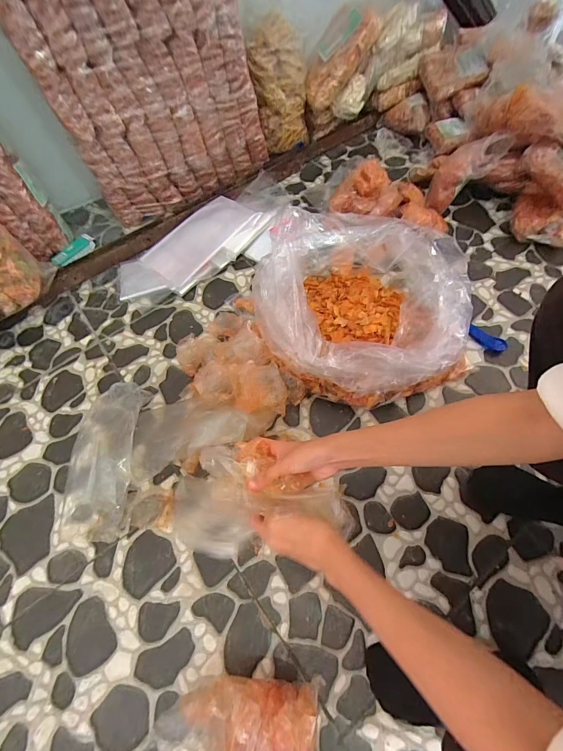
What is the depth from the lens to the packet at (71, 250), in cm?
88.5
